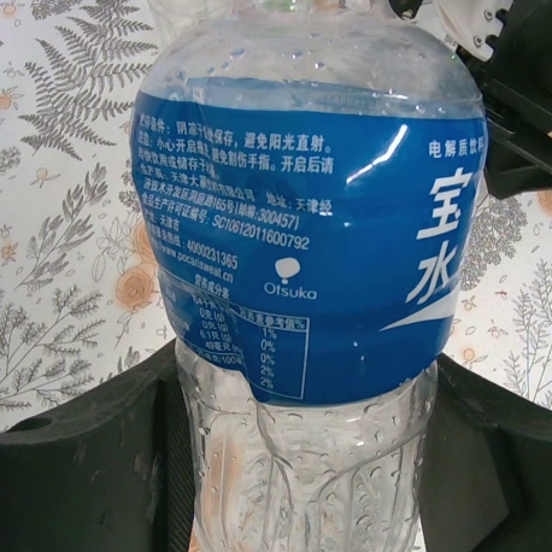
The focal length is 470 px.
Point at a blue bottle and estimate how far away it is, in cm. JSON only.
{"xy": [305, 228], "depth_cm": 6.2}
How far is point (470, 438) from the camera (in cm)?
7.4
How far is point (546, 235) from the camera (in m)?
0.367
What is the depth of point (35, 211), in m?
0.351
